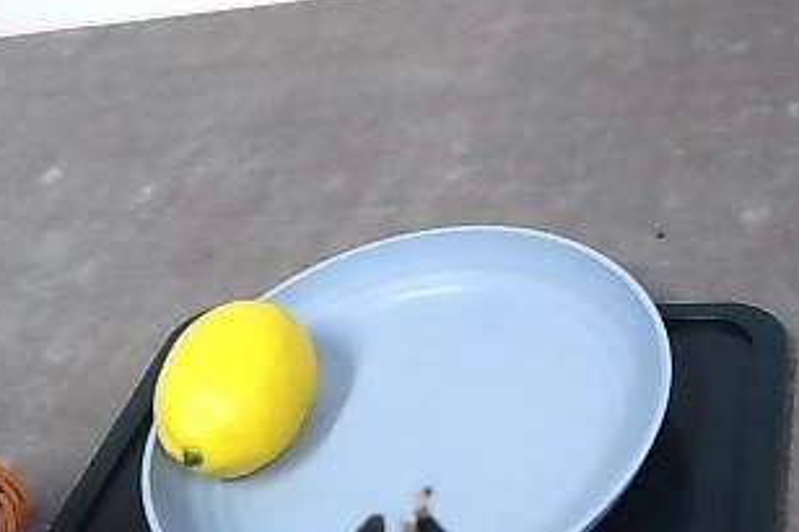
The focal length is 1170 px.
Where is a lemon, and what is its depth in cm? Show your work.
Position in the image: (237, 377)
Endpoints: (202, 470), (270, 301)
Size in the image = √((270 − 202)² + (470 − 301)²) = 182 px
Real size ≈ 7.0 cm
Depth = focal length × real size / size in the image = 1170 × 7.0 / 182 = 45.0 cm
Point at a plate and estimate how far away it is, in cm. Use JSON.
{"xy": [496, 362], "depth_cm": 45.8}
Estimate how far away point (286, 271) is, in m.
0.565
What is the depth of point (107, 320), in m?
0.571
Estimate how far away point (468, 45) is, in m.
0.699
